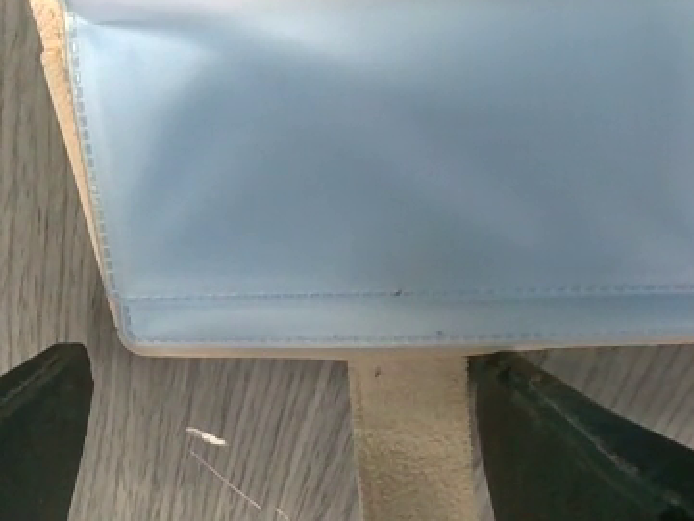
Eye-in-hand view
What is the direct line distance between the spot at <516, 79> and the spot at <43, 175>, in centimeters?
About 7.7 cm.
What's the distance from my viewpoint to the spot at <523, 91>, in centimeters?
About 11.2 cm.
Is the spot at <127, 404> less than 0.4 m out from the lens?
Yes.
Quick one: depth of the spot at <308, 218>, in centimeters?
About 12.2 cm.
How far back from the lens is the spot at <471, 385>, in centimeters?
About 14.1 cm.
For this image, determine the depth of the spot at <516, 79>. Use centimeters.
About 11.1 cm.
